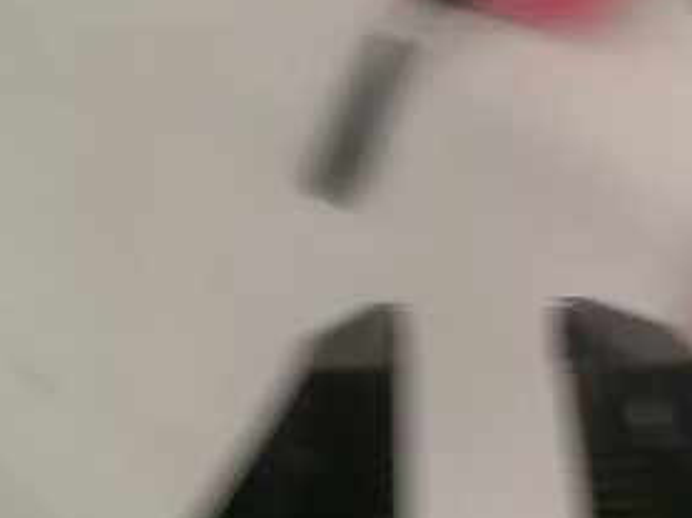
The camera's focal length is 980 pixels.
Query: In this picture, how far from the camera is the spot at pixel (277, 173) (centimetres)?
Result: Maybe 23.2 cm.
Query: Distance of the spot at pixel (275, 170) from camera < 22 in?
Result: Yep
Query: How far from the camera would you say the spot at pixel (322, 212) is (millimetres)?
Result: That's 226 mm.
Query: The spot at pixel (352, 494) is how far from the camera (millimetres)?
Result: Looks like 70 mm.
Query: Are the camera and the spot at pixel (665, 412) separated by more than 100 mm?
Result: Nope
